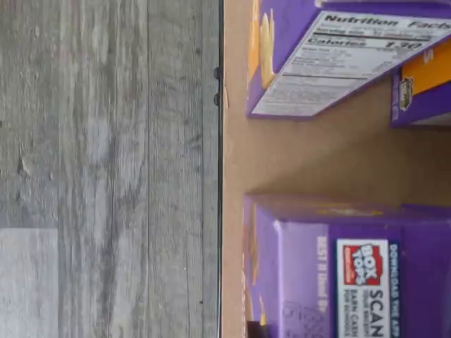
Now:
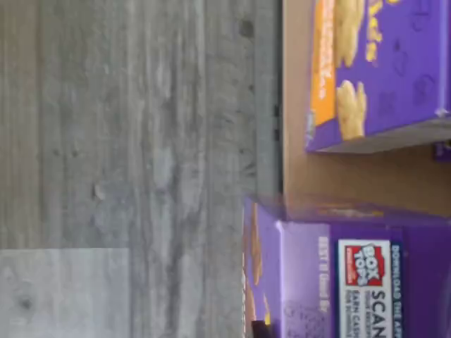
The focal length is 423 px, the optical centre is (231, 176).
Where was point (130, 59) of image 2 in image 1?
[63, 19]
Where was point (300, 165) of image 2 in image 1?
[240, 132]
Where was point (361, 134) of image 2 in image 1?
[272, 73]
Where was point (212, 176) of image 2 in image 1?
[153, 149]
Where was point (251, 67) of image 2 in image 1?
[198, 29]
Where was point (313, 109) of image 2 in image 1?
[249, 64]
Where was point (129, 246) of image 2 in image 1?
[58, 225]
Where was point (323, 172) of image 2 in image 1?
[266, 140]
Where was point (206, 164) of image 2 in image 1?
[147, 136]
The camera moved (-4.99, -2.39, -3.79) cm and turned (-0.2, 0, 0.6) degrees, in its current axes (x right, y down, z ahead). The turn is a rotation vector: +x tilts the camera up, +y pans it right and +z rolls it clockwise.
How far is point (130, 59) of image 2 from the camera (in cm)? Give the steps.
Same point in image 1: (63, 19)
Lens distortion: small
With the camera's turn undone = (63, 19) rotated by (0.2, 0, -0.6) degrees = (61, 19)
Disparity in x = 61 - 130 = -69 px
Pixels from centre = 61 - 231 = -170 px
Depth = (focal length · move right - pixels from centre · move ahead) / disparity = (423 · (-4.99) - (-170) · (-3.79)) / (-69) = (-2110.77 - 644.3) / (-69) = -2755.07 / (-69) = 39.9 cm
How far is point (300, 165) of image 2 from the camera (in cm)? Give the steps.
Same point in image 1: (240, 132)
Lens distortion: small
With the camera's turn undone = (240, 132) rotated by (0.2, 0, -0.6) degrees = (240, 130)
Disparity in x = 240 - 300 = -60 px
Pixels from centre = 240 - 231 = 9 px
Depth = (focal length · move right - pixels from centre · move ahead) / disparity = (423 · (-4.99) - 9 · (-3.79)) / (-60) = (-2110.77 - (-34.11)) / (-60) = -2076.66 / (-60) = 34.6 cm
